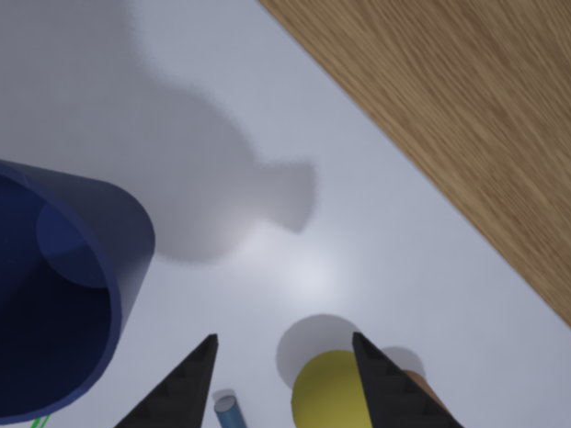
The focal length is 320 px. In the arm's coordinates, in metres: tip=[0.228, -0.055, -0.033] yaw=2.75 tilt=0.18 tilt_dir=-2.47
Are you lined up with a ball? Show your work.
Ball: at (333, 410)
Going straight down, the gripper lands at: (274, 277)
Offset right in the image ≈ 0.023 m
Offset up in the image ≈ -0.049 m
Image right, in the arm's axes = (cos(yaw), sin(yaw)) = (cos(2.75), sin(2.75)) = (-0.924, 0.382)
Image up, in the arm's axes = (-sin(yaw), cos(yaw)) = (-0.382, -0.924)
Move = offset right × image right + offset up × image up = 0.023 × (-0.924, 0.382) + (-0.049) × (-0.382, -0.924) = (-0.003, 0.054) m
Goal = tip + move = (0.228, -0.055) + (-0.003, 0.054) = (0.225, -0.001) m
Distance to move = √((-0.003)² + 0.054²) = 0.054 m
Lined up (within 0.02 m)? 0.054 ≥ 0.02, so no
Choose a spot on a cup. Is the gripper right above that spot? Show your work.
Cup: at (37, 286)
Going straight down, the gripper lands at: (274, 277)
Offset right in the image ≈ -0.116 m
Offset up in the image ≈ 0.008 m (as if seen from straight overhead; perspective puts the point's pixel below the landing spot)
Image right, in the arm's axes = (cos(yaw), sin(yaw)) = (cos(2.75), sin(2.75)) = (-0.924, 0.382)
Image up, in the arm's axes = (-sin(yaw), cos(yaw)) = (-0.382, -0.924)
Move = offset right × image right + offset up × image up = -0.116 × (-0.924, 0.382) + 0.008 × (-0.382, -0.924) = (0.104, -0.052) m
Goal = tip + move = (0.228, -0.055) + (0.104, -0.052) = (0.332, -0.107) m
Distance to move = √(0.104² + (-0.052)²) = 0.116 m
Lined up (within 0.02 m)? 0.116 ≥ 0.02, so no
